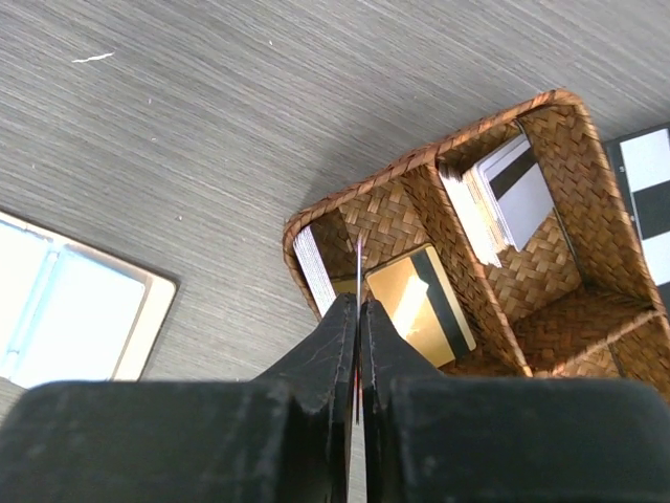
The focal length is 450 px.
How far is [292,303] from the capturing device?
1.078 feet

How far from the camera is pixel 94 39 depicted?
300 mm

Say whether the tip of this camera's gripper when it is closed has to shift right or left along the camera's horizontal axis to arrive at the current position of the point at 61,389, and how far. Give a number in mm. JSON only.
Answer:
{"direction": "left", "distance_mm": 29}

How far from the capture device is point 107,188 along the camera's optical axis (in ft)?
1.020

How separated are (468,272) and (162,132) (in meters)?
0.221

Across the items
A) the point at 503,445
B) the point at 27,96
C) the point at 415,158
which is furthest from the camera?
the point at 27,96

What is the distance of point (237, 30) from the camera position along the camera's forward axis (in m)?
0.305

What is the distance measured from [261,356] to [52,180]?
0.181 meters

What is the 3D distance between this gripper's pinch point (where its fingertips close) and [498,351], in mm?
187

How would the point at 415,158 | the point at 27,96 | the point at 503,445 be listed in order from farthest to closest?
the point at 27,96, the point at 415,158, the point at 503,445

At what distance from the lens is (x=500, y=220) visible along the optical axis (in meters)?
0.261

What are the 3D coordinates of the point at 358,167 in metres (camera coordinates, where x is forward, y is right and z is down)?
(0.321, 0.017, -0.060)

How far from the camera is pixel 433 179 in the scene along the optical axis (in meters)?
0.253

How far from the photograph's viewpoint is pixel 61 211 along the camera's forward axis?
311 mm

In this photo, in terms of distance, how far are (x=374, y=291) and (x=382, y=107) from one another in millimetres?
131

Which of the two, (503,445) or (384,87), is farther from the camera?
(384,87)

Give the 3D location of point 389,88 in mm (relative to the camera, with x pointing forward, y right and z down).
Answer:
(316, 39, -114)

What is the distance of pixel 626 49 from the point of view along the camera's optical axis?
1.069 ft

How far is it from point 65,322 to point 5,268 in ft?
0.164

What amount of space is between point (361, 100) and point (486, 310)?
16.6 cm

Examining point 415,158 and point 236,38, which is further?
point 236,38

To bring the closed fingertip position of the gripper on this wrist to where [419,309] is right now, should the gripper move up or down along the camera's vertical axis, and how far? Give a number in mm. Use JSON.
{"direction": "down", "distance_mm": 25}

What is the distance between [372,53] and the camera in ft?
1.026

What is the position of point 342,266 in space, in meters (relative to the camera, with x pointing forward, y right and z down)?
(0.323, 0.006, 0.011)

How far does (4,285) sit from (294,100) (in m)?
0.224

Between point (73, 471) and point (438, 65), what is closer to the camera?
point (73, 471)

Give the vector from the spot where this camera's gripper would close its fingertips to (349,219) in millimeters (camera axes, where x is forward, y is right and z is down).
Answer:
(172, 3, -40)
